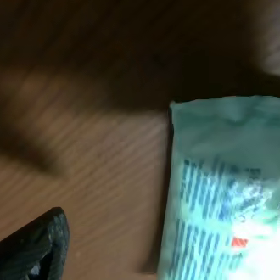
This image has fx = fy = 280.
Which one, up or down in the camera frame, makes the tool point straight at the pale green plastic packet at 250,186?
up
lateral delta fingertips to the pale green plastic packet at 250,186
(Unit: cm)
right by 2.2 cm
